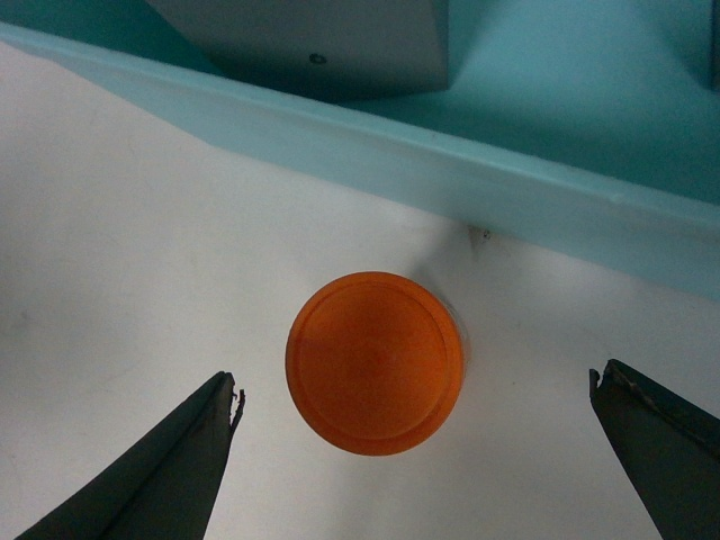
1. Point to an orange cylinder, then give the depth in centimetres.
[374, 362], 11 cm
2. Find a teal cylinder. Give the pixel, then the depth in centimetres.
I can't spot any teal cylinder.
